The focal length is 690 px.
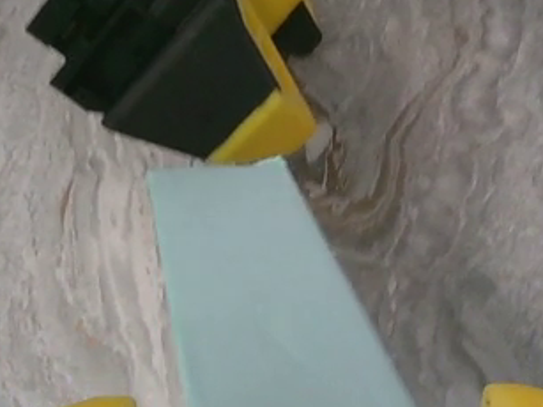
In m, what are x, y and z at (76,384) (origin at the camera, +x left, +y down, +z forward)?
(0.074, 0.069, 0.273)

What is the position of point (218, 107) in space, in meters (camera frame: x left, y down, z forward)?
(0.017, -0.031, 0.218)

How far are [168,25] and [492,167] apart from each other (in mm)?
161

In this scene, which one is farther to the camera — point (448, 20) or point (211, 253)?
point (448, 20)

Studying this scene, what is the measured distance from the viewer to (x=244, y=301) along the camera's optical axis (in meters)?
0.160

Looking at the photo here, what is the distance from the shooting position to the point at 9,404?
0.272 meters

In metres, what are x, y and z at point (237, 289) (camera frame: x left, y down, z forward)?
(0.008, 0.020, 0.164)

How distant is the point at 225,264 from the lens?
0.172 m

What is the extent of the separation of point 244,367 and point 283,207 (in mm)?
60

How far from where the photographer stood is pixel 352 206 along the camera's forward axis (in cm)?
29.6

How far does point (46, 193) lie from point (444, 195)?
6.88 inches

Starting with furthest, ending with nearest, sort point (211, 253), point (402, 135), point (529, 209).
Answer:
point (402, 135) > point (529, 209) > point (211, 253)

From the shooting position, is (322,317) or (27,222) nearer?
(322,317)

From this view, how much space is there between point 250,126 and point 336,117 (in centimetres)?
10.3

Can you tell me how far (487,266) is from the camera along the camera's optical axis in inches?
10.99

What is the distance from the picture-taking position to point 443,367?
264mm

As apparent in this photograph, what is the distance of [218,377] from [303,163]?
176 mm

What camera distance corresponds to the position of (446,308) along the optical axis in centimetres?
27.4

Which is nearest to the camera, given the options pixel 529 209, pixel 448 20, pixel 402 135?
pixel 529 209

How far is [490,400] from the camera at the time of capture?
8.9 cm

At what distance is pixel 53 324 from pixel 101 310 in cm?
2.0

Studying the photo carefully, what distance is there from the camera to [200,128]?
22.2 centimetres

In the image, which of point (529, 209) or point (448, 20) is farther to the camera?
point (448, 20)
